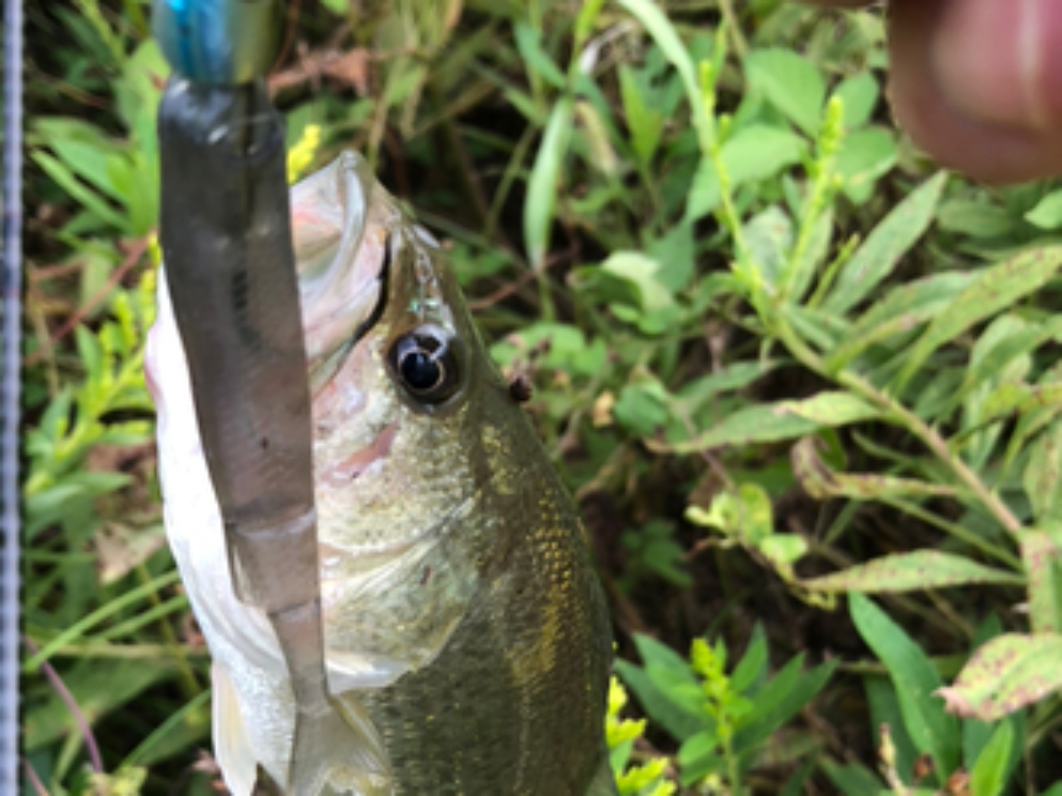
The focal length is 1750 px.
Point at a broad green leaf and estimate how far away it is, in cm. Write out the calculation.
Pixel: (781, 422)
Endpoints: (675, 444), (871, 406)
Apparent size = sqrt((871 - 675)**2 + (444 - 406)**2) = 200 px
Real size ~ 5.0 cm
Distance from the camera = focal length * real size / apparent size = 1750 * 5.0 / 200 = 43.8 cm
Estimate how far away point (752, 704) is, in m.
0.41
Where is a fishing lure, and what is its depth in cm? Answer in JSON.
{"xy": [242, 284], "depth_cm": 20.3}
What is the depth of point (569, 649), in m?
0.31
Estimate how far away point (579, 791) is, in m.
0.32
